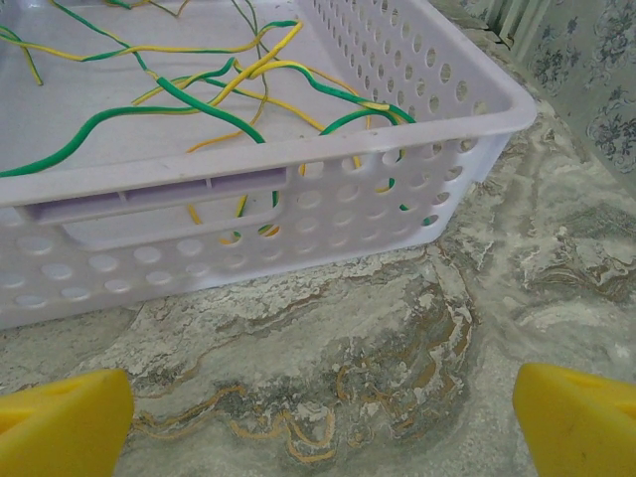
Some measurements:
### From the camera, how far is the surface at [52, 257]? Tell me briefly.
It's 119 millimetres away.

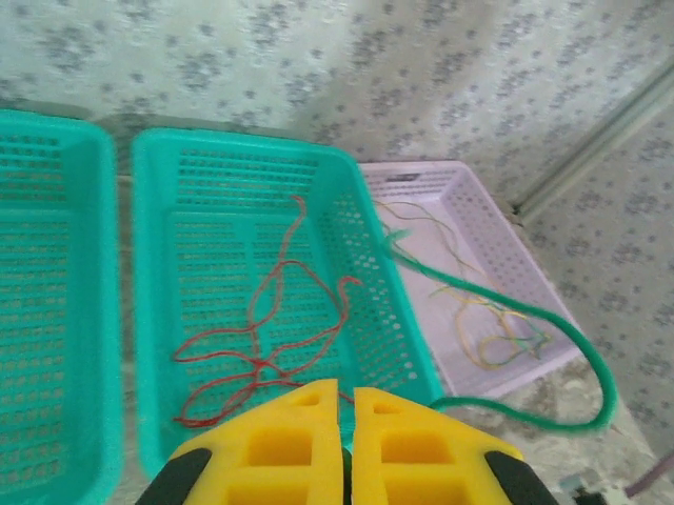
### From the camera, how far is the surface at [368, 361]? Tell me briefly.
It's 464 millimetres away.

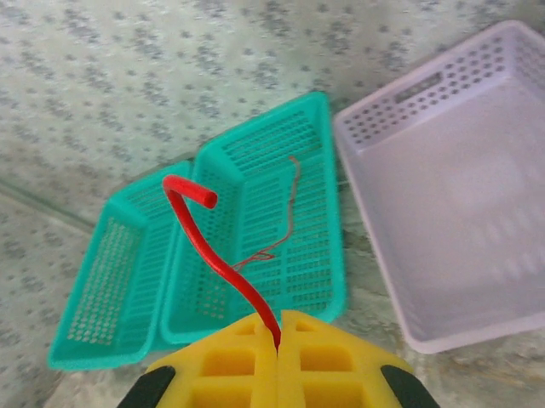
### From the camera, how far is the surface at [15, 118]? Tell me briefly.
It's 595 millimetres away.

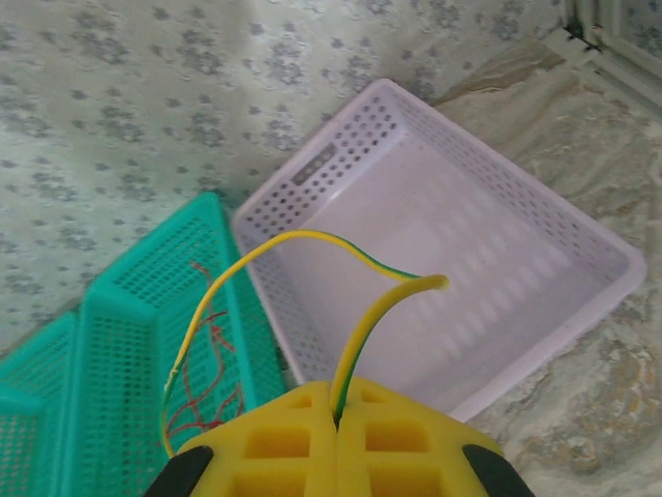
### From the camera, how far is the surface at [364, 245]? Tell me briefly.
It's 472 millimetres away.

